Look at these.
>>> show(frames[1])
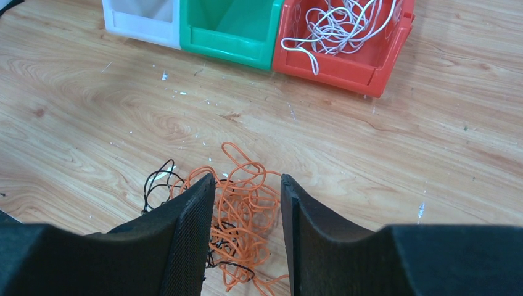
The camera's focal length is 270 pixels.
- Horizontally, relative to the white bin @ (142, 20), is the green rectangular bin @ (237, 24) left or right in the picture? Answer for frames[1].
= right
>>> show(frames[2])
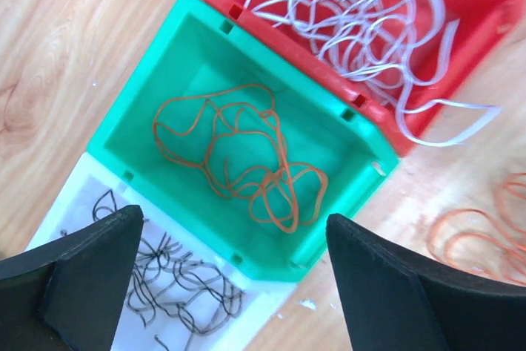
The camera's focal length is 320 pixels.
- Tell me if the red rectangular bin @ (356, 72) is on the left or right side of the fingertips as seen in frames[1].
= right
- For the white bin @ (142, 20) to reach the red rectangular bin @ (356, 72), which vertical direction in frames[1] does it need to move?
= down
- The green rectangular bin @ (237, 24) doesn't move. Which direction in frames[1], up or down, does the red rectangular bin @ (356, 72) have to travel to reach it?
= up
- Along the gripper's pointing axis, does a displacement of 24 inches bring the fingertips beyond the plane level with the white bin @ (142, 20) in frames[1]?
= yes
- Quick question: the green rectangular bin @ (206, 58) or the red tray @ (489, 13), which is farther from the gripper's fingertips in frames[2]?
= red tray
